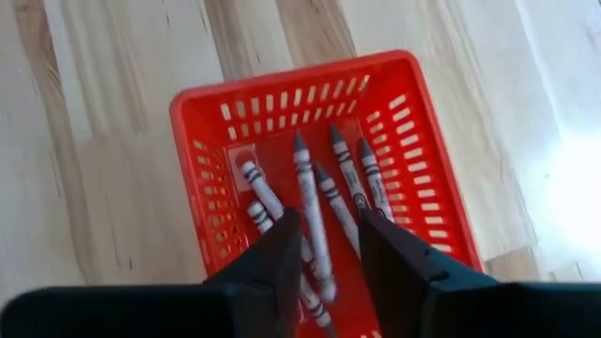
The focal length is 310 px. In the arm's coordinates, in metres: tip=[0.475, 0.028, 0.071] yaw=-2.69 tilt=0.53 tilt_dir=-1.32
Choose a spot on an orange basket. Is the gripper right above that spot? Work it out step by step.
Orange basket: at (362, 94)
Going straight down, the gripper lands at: (312, 221)
Offset right in the image ≈ 0.024 m
Offset up in the image ≈ 0.068 m
Image right, in the arm's axes = (cos(yaw), sin(yaw)) = (cos(-2.69), sin(-2.69)) = (-0.900, -0.436)
Image up, in the arm's axes = (-sin(yaw), cos(yaw)) = (0.436, -0.900)
Move = offset right × image right + offset up × image up = 0.024 × (-0.900, -0.436) + 0.068 × (0.436, -0.900) = (0.008, -0.072) m
New position = tip + move = (0.475, 0.028) + (0.008, -0.072) = (0.483, -0.044) m
Distance to move = √(0.008² + (-0.072)²) = 0.072 m
Lined up (within 0.02 m)? 0.072 ≥ 0.02, so no
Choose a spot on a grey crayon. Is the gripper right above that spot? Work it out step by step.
Grey crayon: at (329, 188)
Going straight down, the gripper lands at: (312, 221)
Offset right in the image ≈ 0.010 m
Offset up in the image ≈ 0.018 m
Image right, in the arm's axes = (cos(yaw), sin(yaw)) = (cos(-2.69), sin(-2.69)) = (-0.900, -0.436)
Image up, in the arm's axes = (-sin(yaw), cos(yaw)) = (0.436, -0.900)
Move = offset right × image right + offset up × image up = 0.010 × (-0.900, -0.436) + 0.018 × (0.436, -0.900) = (-0.001, -0.021) m
New position = tip + move = (0.475, 0.028) + (-0.001, -0.021) = (0.474, 0.007) m
Distance to move = √((-0.001)² + (-0.021)²) = 0.021 m
Lined up (within 0.02 m)? 0.021 ≥ 0.02, so no
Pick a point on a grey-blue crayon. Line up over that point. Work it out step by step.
Grey-blue crayon: at (368, 158)
Going straight down, the gripper lands at: (312, 221)
Offset right in the image ≈ 0.034 m
Offset up in the image ≈ 0.037 m
Image right, in the arm's axes = (cos(yaw), sin(yaw)) = (cos(-2.69), sin(-2.69)) = (-0.900, -0.436)
Image up, in the arm's axes = (-sin(yaw), cos(yaw)) = (0.436, -0.900)
Move = offset right × image right + offset up × image up = 0.034 × (-0.900, -0.436) + 0.037 × (0.436, -0.900) = (-0.014, -0.048) m
New position = tip + move = (0.475, 0.028) + (-0.014, -0.048) = (0.461, -0.020) m
Distance to move = √((-0.014)² + (-0.048)²) = 0.050 m
Lined up before moving (within 0.02 m)? 0.050 ≥ 0.02, so no
